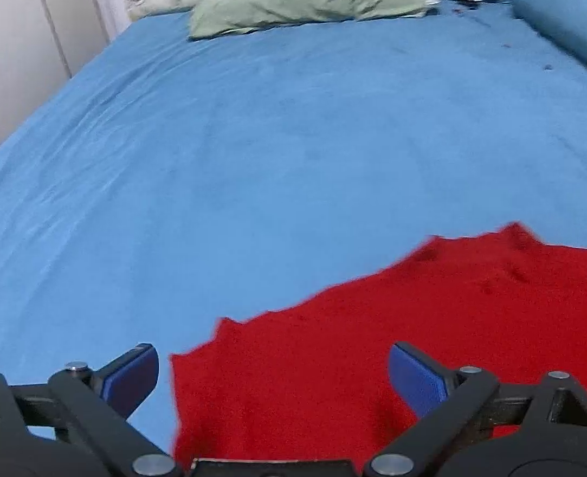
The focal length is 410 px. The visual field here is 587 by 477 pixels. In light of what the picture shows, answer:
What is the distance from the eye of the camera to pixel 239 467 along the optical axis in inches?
2.35

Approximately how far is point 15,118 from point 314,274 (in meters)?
0.948

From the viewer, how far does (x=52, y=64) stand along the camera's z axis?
0.984 m

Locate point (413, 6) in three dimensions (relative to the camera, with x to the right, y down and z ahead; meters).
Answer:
(0.307, -0.583, 0.851)

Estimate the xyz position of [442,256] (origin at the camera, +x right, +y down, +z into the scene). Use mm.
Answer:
(115, 13, 295)

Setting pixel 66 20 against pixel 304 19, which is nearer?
pixel 304 19

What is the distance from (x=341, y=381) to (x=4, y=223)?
1.425 ft

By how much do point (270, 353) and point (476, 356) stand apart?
0.439 ft

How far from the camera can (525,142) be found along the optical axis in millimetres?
410

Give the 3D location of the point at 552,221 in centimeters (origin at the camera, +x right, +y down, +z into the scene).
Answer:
(23.8, -1.8, 31.1)

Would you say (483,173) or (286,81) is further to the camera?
(286,81)

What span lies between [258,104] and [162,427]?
44.8 cm

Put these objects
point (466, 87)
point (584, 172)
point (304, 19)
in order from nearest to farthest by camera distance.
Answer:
point (584, 172) → point (466, 87) → point (304, 19)

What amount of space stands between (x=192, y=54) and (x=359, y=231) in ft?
2.149

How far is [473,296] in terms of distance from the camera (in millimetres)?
263

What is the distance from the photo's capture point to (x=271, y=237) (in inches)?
13.26

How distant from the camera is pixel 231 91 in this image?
0.594m

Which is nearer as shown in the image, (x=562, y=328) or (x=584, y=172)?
(x=562, y=328)

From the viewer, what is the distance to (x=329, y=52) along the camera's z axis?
70.1 cm

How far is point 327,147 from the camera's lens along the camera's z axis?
436 millimetres

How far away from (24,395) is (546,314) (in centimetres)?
29.5

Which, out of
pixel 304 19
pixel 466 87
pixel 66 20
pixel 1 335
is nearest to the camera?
pixel 1 335

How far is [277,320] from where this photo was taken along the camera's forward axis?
0.270m
